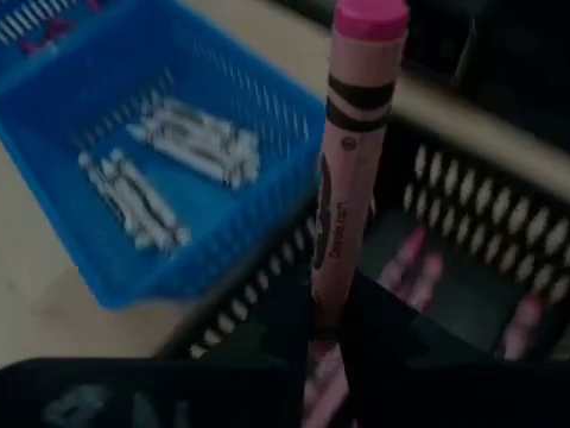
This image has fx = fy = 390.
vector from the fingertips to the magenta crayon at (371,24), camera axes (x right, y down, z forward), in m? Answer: (0.000, -0.042, -0.064)
